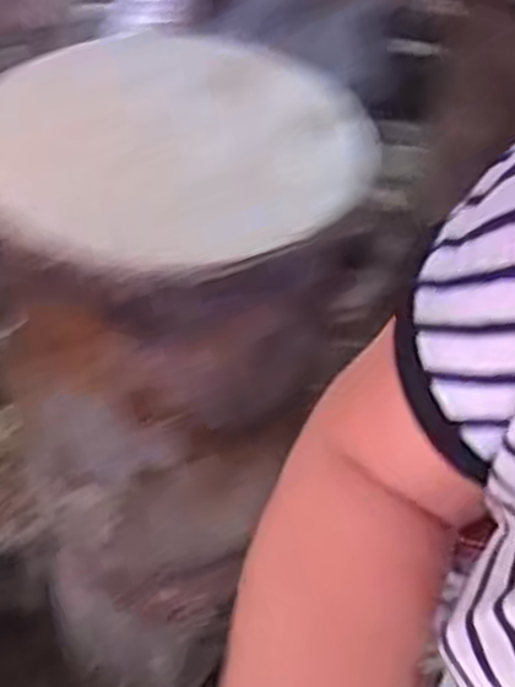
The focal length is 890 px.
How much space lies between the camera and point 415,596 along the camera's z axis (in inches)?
15.64

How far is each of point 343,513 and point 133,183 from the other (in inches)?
18.41

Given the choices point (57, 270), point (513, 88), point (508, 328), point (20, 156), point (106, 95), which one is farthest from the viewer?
point (513, 88)

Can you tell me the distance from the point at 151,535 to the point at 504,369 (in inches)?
29.73

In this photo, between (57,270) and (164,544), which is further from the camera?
(164,544)

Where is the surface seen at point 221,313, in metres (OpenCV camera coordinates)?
(-0.032, -0.026, 0.761)

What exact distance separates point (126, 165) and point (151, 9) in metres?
1.601

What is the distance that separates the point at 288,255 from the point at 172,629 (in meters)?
0.499

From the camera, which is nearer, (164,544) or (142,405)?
(142,405)

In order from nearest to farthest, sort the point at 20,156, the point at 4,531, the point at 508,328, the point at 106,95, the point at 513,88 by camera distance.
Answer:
the point at 508,328
the point at 20,156
the point at 106,95
the point at 4,531
the point at 513,88

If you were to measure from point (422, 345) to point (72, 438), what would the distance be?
0.599 meters

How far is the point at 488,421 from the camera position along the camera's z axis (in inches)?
13.31

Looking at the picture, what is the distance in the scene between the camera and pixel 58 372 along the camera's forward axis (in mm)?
795

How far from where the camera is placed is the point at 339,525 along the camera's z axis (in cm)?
39.9

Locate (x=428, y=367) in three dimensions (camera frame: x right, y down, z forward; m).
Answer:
(0.064, 0.008, 0.351)

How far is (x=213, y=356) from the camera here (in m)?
0.814

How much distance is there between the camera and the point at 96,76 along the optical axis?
2.880 feet

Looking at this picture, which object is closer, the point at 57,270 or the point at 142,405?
the point at 57,270

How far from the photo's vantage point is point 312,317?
2.751 feet

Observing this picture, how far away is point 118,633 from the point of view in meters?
1.055

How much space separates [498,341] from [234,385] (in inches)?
21.32

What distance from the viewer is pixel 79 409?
860 millimetres

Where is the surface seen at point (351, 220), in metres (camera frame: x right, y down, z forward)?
(0.078, -0.106, 0.762)
